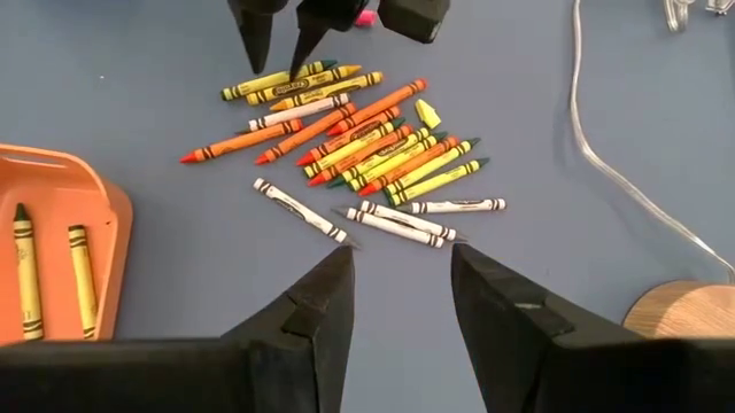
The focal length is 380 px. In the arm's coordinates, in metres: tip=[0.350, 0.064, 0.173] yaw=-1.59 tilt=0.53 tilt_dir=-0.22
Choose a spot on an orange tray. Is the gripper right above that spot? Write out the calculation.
Orange tray: at (49, 181)
Going straight down, the gripper lands at: (355, 266)
Offset right in the image ~ -0.208 m
Offset up in the image ~ 0.056 m
Image right, in the arm's axes = (cos(yaw), sin(yaw)) = (cos(-1.59), sin(-1.59)) = (-0.019, -1.000)
Image up, in the arm's axes = (-sin(yaw), cos(yaw)) = (1.000, -0.019)
Move = offset right * image right + offset up * image up = -0.208 * (-0.019, -1.000) + 0.056 * (1.000, -0.019) = (0.060, 0.207) m
Goal = tip + move = (0.350, 0.064) + (0.060, 0.207) = (0.410, 0.271) m
Distance to move = sqrt(0.060**2 + 0.207**2) = 0.216 m
Lined up (within 0.02 m)? 0.216 >= 0.02, so no
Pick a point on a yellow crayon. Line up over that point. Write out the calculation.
Yellow crayon: at (77, 234)
Going straight down, the gripper lands at: (355, 266)
Offset right in the image ~ -0.187 m
Offset up in the image ~ 0.020 m
Image right, in the arm's axes = (cos(yaw), sin(yaw)) = (cos(-1.59), sin(-1.59)) = (-0.019, -1.000)
Image up, in the arm's axes = (-sin(yaw), cos(yaw)) = (1.000, -0.019)
Move = offset right * image right + offset up * image up = -0.187 * (-0.019, -1.000) + 0.020 * (1.000, -0.019) = (0.024, 0.187) m
Goal = tip + move = (0.350, 0.064) + (0.024, 0.187) = (0.374, 0.251) m
Distance to move = sqrt(0.024**2 + 0.187**2) = 0.189 m
Lined up to begin with (within 0.02 m)? 0.189 >= 0.02, so no
